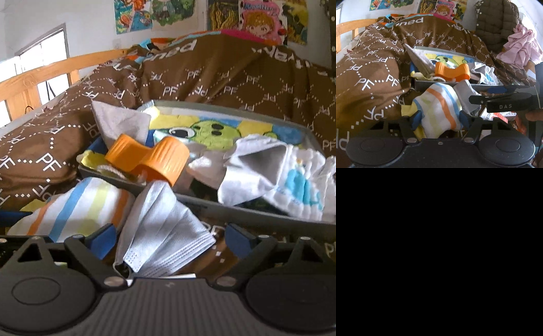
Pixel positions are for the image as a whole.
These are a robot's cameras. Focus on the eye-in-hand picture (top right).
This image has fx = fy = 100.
> So how far away from us is the striped cloth at (x=439, y=103) in this picture?
16.2 cm
> So how far away from us is the tray at (x=421, y=86) in this picture?
24.0 cm
> So how far away from us is the surface at (x=455, y=12) in this picture?
85.0 cm
> So how far away from us is the surface at (x=461, y=147) in this picture?
5.3 cm
